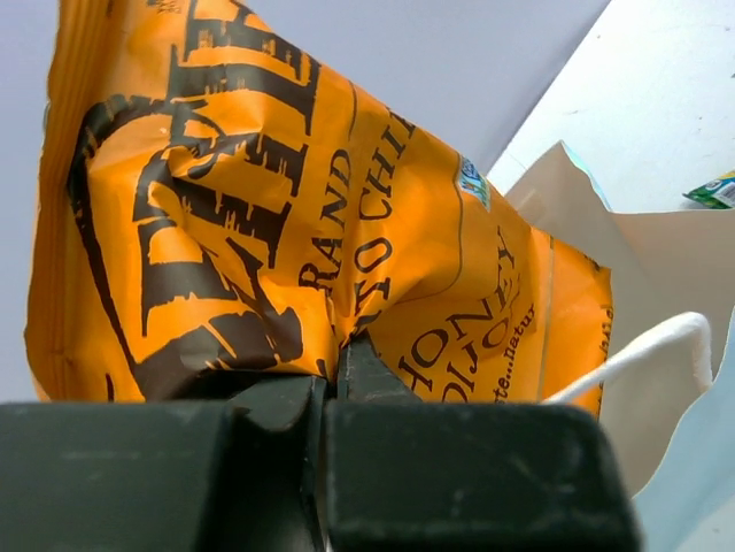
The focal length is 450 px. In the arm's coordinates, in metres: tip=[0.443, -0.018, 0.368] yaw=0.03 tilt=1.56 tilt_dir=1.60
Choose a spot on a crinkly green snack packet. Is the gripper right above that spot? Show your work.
Crinkly green snack packet: pixel (716, 194)
Going straight down, the gripper lands at: (342, 331)
Error right in the image ≈ 0.152 m
Error up in the image ≈ 0.235 m
Image right, in the arm's axes = (cos(yaw), sin(yaw)) = (cos(0.03), sin(0.03)) = (1.000, 0.030)
Image up, in the arm's axes = (-sin(yaw), cos(yaw)) = (-0.030, 1.000)
Move = error right × image right + error up × image up = 0.152 × (1.000, 0.030) + 0.235 × (-0.030, 1.000) = (0.145, 0.240) m
Target = tip + move = (0.443, -0.018) + (0.145, 0.240) = (0.588, 0.222) m
Length of the move = √(0.145² + 0.240²) = 0.280 m
Lined up (within 0.02 m)? 0.280 ≥ 0.02, so no
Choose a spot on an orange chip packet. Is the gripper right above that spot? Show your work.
Orange chip packet: pixel (244, 215)
Going straight down, the gripper lands at: (342, 331)
Error right in the image ≈ 0.016 m (measured in the arm's xy plane; from this camera angle, the point appears left of the landing spot)
Error up in the image ≈ 0.002 m
Image right, in the arm's axes = (cos(yaw), sin(yaw)) = (cos(0.03), sin(0.03)) = (1.000, 0.030)
Image up, in the arm's axes = (-sin(yaw), cos(yaw)) = (-0.030, 1.000)
Move = error right × image right + error up × image up = 0.016 × (1.000, 0.030) + 0.002 × (-0.030, 1.000) = (0.016, 0.002) m
Target = tip + move = (0.443, -0.018) + (0.016, 0.002) = (0.459, -0.016) m
Length of the move = √(0.016² + 0.002²) = 0.016 m
Lined up (within 0.02 m)? 0.016 < 0.02, so yes
